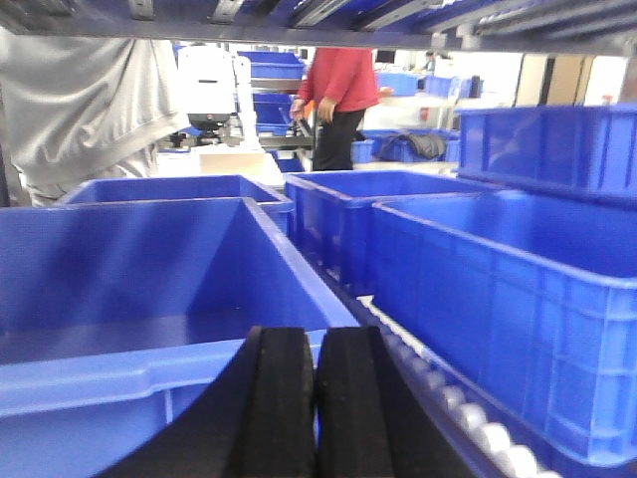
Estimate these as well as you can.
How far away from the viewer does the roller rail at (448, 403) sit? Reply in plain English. The roller rail at (448, 403) is at a depth of 0.493 meters.
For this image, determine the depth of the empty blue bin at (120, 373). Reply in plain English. The distance between the lens and the empty blue bin at (120, 373) is 0.233 meters.
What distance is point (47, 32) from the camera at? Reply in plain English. Seen from the camera, point (47, 32) lies at a depth of 0.904 meters.
